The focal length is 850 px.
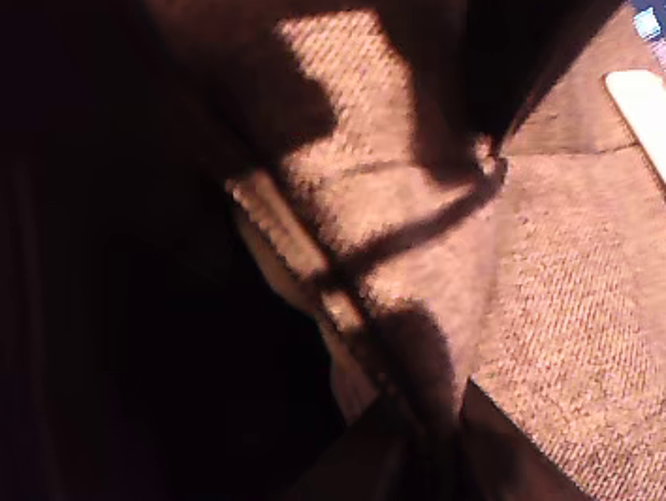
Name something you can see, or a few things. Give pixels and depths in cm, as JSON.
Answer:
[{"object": "backpack", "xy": [633, 319], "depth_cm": 16.6}]

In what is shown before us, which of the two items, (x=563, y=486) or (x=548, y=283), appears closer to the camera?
(x=563, y=486)

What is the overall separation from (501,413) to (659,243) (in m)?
0.089

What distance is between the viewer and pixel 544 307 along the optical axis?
154 mm

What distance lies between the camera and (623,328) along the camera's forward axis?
0.537ft

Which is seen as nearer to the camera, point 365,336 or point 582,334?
point 365,336

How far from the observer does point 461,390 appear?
11.8 cm

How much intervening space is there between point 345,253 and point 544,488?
0.134 ft

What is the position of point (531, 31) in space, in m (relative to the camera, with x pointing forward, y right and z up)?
(0.103, 0.025, 0.027)

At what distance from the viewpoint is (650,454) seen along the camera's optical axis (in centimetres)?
15.4

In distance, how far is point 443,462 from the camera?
11.1 cm

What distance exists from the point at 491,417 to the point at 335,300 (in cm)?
2.6

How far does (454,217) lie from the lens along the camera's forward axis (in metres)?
0.128

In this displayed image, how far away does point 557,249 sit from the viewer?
0.163m

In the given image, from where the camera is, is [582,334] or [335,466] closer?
[335,466]

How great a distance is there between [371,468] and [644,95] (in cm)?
15.0

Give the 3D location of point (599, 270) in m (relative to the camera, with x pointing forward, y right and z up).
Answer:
(0.167, 0.054, -0.004)

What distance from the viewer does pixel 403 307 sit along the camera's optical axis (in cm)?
11.5
